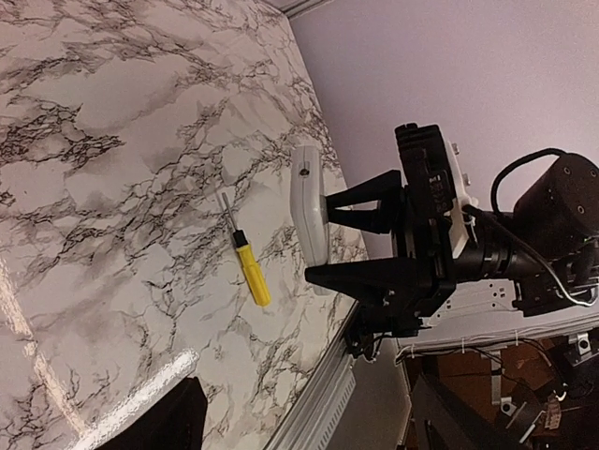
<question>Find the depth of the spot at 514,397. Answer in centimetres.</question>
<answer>The depth is 70.4 centimetres.</answer>
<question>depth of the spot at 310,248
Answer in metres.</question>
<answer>About 0.199 metres from the camera.</answer>
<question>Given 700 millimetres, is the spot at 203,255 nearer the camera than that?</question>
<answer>Yep</answer>
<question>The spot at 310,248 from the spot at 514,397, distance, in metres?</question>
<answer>Best guess: 0.929 metres.</answer>
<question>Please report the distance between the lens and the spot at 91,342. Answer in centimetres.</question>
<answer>About 19.9 centimetres.</answer>
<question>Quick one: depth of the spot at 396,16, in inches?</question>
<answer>Looks like 24.5 inches.</answer>
